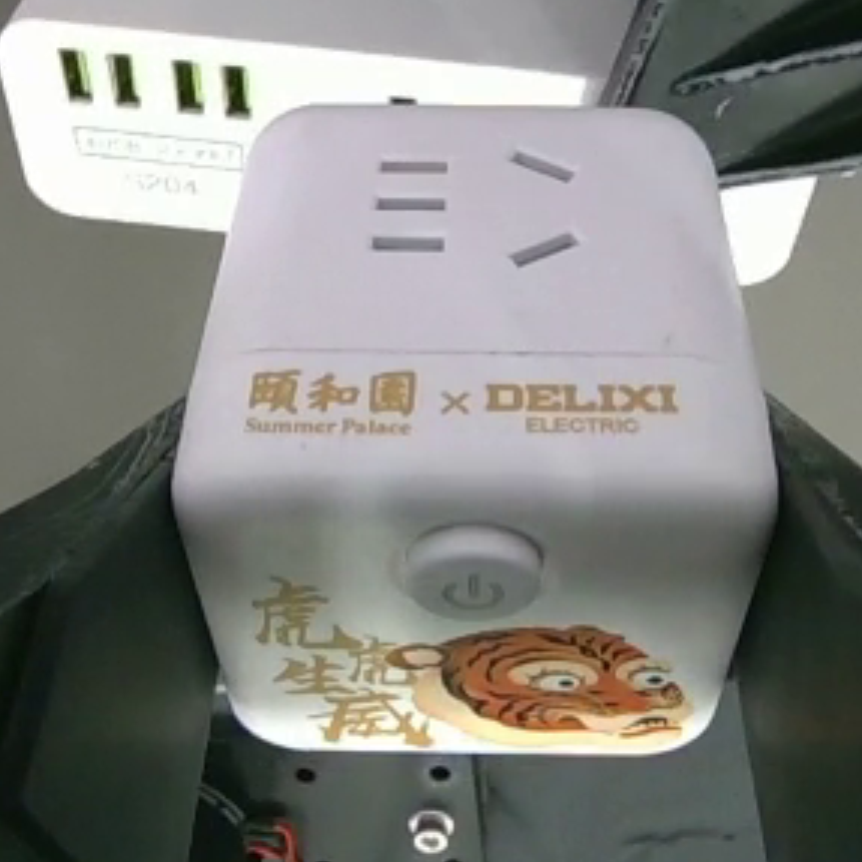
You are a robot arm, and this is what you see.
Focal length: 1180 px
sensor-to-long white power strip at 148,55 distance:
0.224 m
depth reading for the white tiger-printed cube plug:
0.105 m
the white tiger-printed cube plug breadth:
0.055 m
